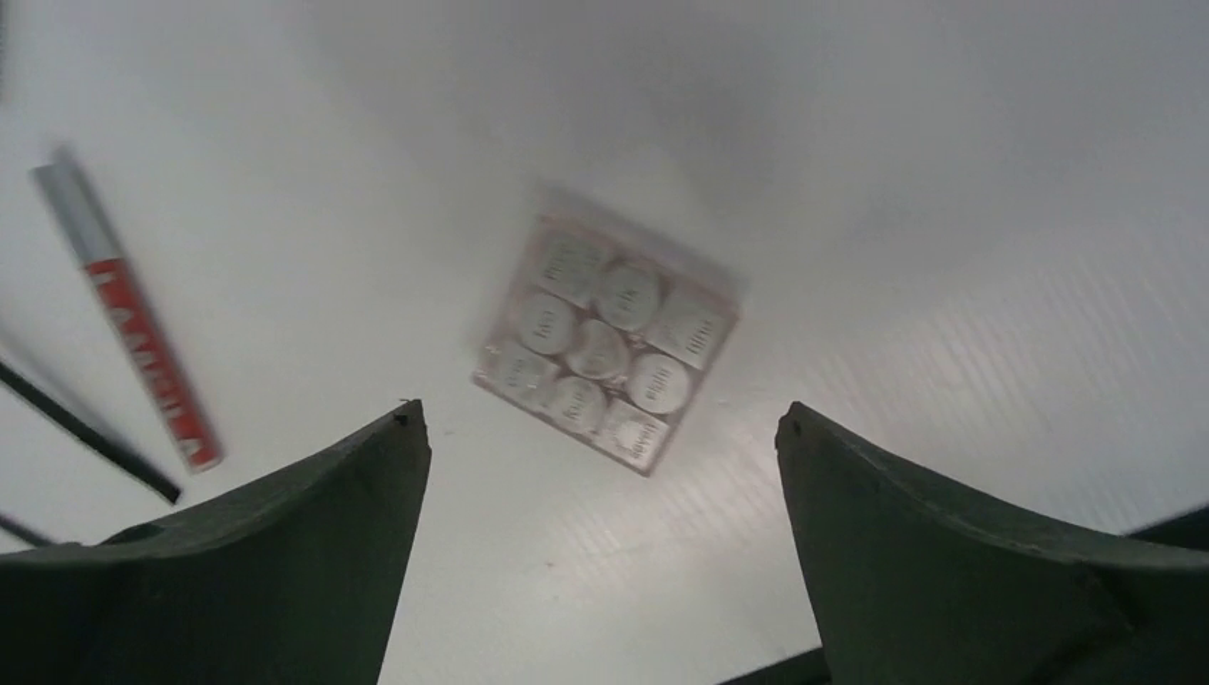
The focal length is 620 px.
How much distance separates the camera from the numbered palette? 0.199 m
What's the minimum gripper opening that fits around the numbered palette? 0.071 m
